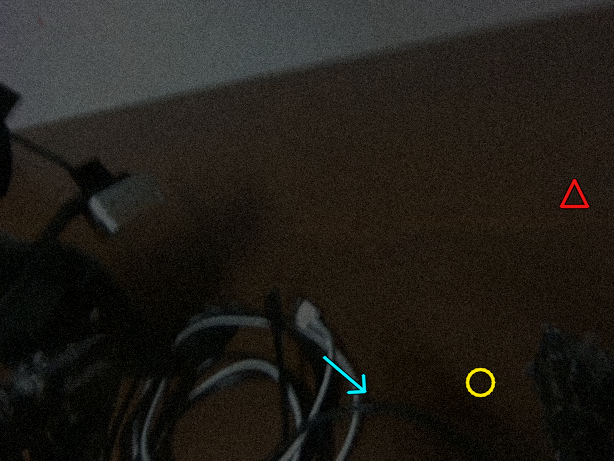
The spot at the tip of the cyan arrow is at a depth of 224 millimetres.
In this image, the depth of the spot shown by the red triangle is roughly 267 millimetres.
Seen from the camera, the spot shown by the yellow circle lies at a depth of 206 millimetres.
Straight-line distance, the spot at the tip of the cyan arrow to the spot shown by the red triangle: 187 millimetres.
